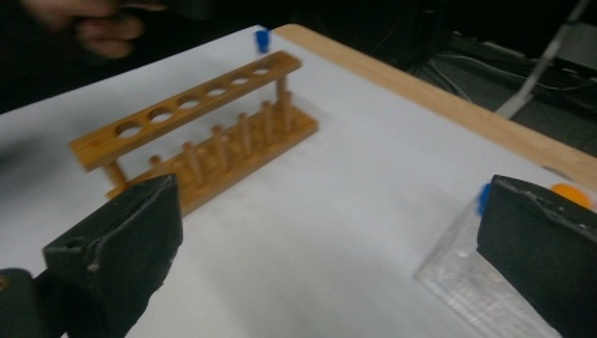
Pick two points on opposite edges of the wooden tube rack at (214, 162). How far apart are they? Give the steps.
Actual size ≈ 19.2 cm
Edges: (114, 183), (292, 105)
Size in pixels = √((292 - 114)² + (183 - 105)²) = 194 px
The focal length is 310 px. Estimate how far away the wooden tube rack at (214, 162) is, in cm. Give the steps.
Depth = focal length × actual size / size in pixels = 310 × 19.2 / 194 = 30.7 cm
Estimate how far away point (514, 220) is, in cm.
7.5
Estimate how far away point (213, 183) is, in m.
0.314
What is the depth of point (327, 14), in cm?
152.2
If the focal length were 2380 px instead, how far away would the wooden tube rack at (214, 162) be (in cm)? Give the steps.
Depth = focal length × actual size / size in pixels = 2380 × 19.2 / 194 = 235.5 cm
